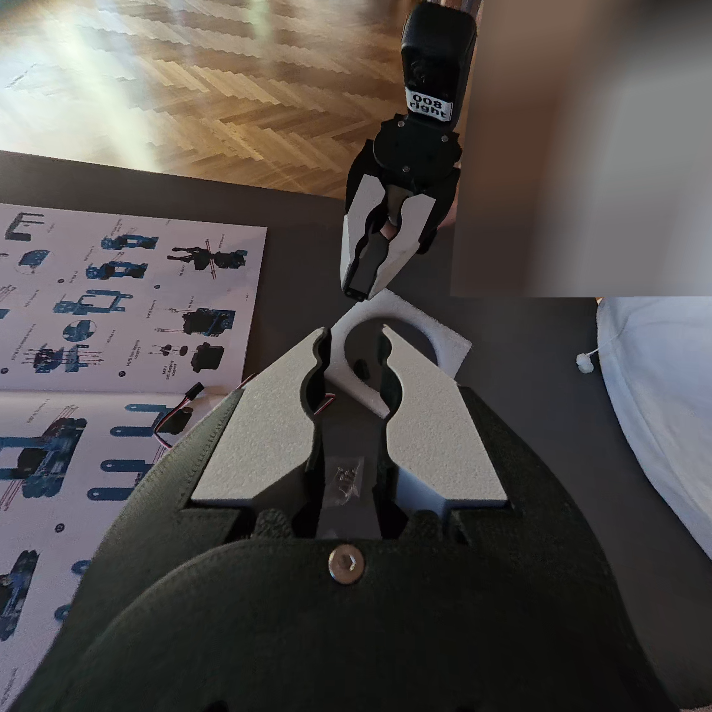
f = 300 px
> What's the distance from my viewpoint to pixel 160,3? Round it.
Approx. 3.23 m.
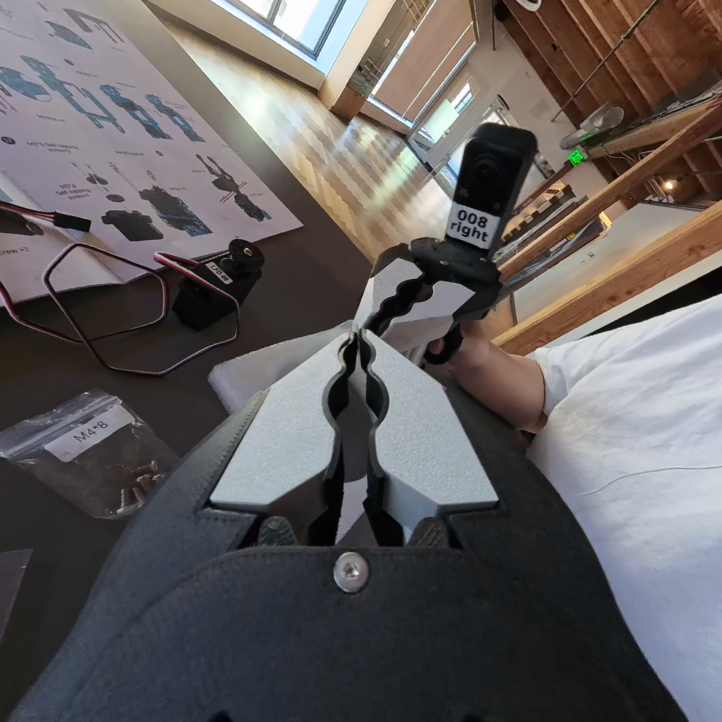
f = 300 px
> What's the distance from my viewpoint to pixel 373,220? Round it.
Approx. 3.75 m.
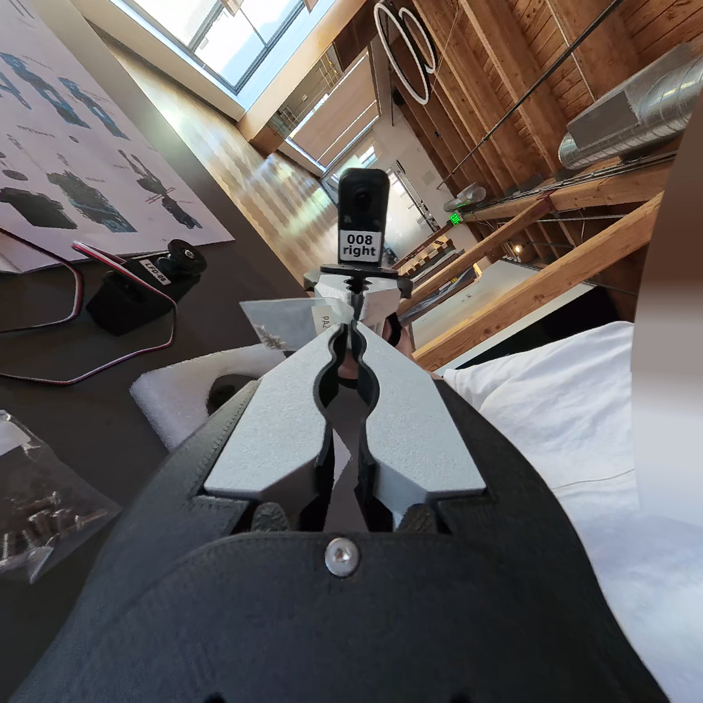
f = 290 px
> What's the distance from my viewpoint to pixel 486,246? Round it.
Approx. 4.10 m.
